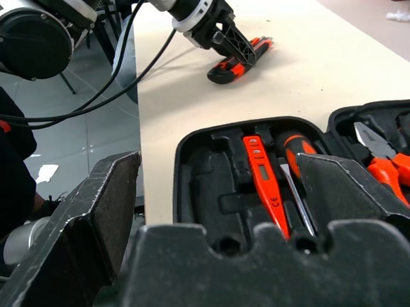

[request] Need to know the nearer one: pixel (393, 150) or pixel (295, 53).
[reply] Pixel (393, 150).
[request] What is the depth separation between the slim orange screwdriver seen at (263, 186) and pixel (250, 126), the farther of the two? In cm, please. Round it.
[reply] Approx. 4 cm.
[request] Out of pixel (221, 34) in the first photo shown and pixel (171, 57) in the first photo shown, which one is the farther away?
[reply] Pixel (171, 57) in the first photo shown.
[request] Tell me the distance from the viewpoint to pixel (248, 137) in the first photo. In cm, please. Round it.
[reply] Approx. 25 cm.
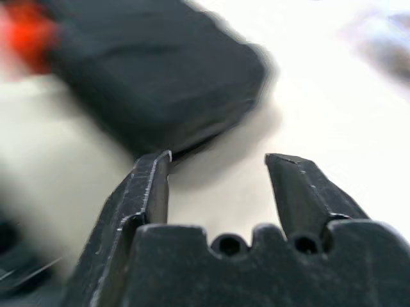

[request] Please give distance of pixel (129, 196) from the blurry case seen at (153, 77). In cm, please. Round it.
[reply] Approx. 10 cm.
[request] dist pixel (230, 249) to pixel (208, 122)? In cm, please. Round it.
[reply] Approx. 12 cm.
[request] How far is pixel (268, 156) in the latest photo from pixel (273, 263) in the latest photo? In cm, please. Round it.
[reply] Approx. 7 cm.
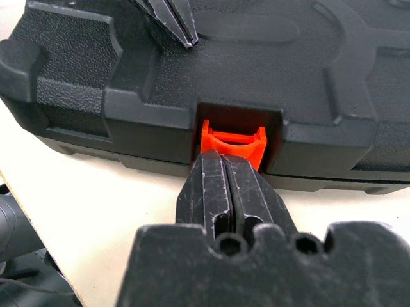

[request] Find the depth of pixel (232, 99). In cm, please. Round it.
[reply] Approx. 10 cm.
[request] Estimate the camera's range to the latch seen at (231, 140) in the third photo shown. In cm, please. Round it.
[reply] Approx. 10 cm.
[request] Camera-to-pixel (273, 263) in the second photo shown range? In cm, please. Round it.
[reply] Approx. 5 cm.
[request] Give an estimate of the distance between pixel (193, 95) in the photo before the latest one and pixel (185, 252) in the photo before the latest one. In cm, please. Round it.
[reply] Approx. 11 cm.
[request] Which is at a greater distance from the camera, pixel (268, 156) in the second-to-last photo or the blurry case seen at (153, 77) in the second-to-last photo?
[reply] The blurry case seen at (153, 77) in the second-to-last photo.
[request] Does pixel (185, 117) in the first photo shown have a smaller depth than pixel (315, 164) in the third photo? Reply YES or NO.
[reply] NO.
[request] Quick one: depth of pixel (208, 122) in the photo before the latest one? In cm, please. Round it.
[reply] Approx. 17 cm.
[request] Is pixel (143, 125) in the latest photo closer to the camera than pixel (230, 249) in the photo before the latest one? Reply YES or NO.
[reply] NO.
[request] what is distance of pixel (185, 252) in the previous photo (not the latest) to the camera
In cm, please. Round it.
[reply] Approx. 6 cm.
